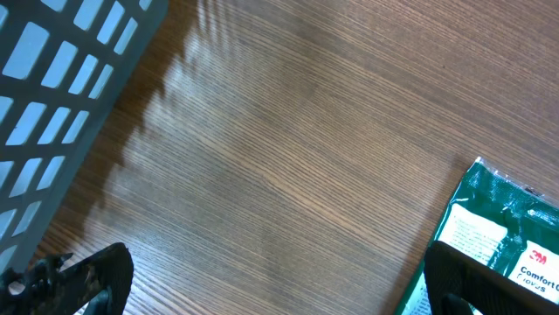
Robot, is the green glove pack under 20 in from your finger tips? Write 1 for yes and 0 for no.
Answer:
1
